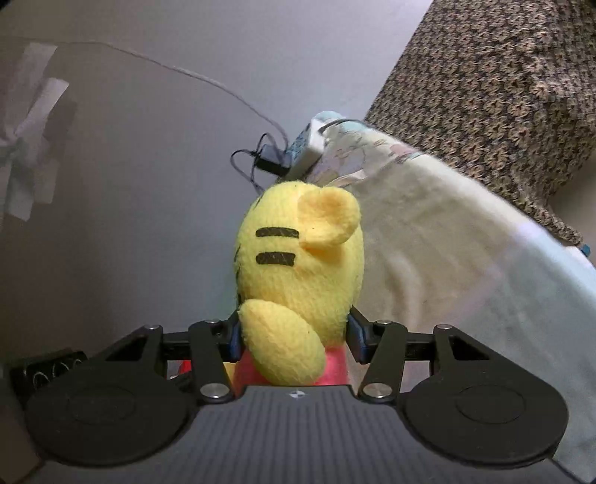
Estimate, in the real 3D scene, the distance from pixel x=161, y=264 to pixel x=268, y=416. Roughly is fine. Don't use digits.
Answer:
eight hundred thirty-three millimetres
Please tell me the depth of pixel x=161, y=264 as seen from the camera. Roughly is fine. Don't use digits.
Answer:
seven hundred sixty-seven millimetres
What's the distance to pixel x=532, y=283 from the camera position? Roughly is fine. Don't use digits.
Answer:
one hundred seventeen millimetres
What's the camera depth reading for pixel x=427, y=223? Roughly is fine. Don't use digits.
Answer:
two hundred twenty-two millimetres
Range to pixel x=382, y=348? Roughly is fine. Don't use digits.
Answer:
seventy-five millimetres
